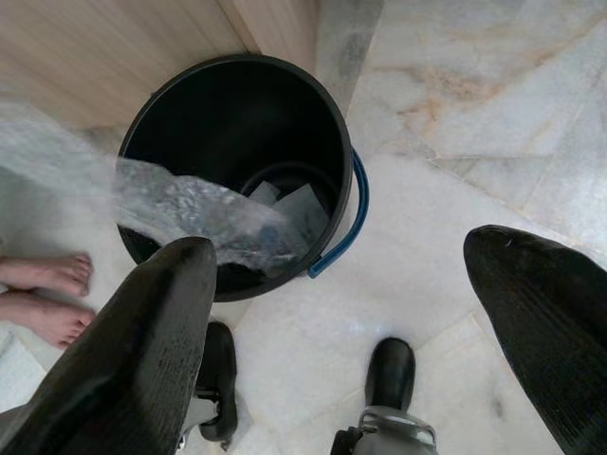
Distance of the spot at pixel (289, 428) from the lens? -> About 64.8 centimetres
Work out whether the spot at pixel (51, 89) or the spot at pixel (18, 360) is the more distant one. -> The spot at pixel (18, 360)
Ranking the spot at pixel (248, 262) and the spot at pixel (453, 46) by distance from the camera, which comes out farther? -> The spot at pixel (453, 46)
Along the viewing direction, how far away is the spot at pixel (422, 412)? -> About 60.6 centimetres
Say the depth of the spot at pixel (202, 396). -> About 59.8 centimetres
